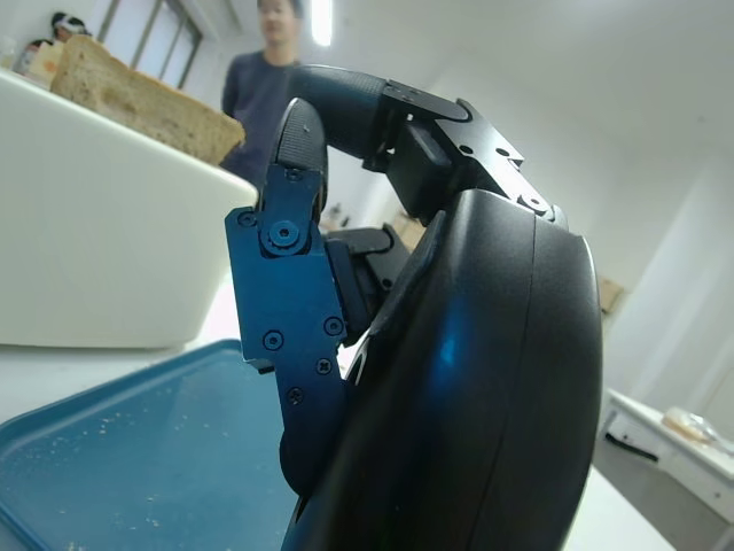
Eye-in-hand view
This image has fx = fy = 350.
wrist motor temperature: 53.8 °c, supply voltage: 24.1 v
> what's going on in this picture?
a black robotic gripper is in front of a white appliance with a slice of bread sticking out the top, with a blue tray below and a person standing in the background.
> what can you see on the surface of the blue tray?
it has small pale crumbs or specks scattered across it.
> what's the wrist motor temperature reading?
53.8 °c
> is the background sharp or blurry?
a bit blurry
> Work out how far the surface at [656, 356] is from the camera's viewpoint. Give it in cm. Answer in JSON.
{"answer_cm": 318.7}
